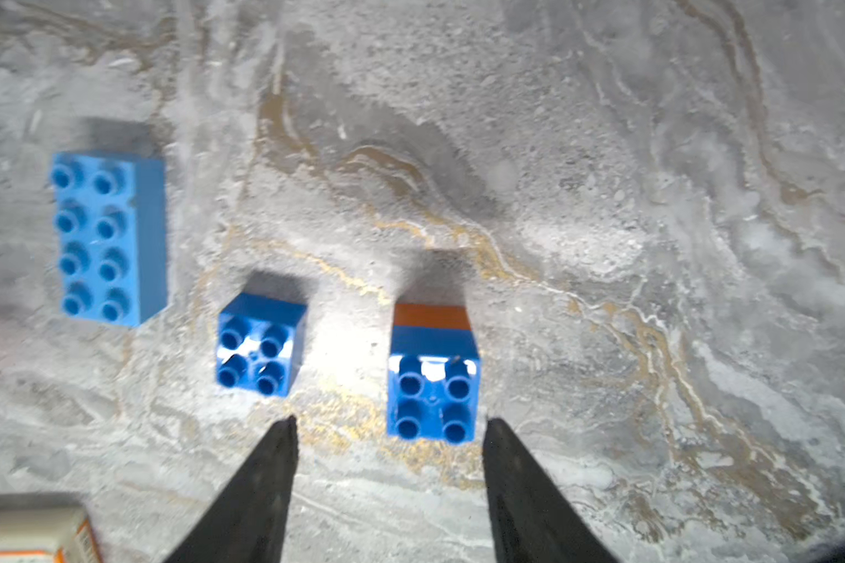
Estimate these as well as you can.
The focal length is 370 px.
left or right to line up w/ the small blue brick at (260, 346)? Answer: It's left for the small blue brick at (260, 346).
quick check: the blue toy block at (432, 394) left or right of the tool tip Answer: Right for the blue toy block at (432, 394).
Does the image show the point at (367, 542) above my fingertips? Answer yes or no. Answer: No.
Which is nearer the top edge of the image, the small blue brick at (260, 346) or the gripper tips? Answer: The small blue brick at (260, 346) is closer to the top edge than the gripper tips.
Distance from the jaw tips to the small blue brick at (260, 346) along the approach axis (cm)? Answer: It's 5.0 centimeters.
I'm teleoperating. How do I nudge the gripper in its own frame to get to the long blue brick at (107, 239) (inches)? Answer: Move the gripper 4.3 inches to the left, 0.9 inches up and 2.4 inches forward.
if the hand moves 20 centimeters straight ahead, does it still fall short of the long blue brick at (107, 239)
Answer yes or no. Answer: no
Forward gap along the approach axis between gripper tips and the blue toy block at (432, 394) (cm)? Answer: About 2.9 centimeters along the axis.
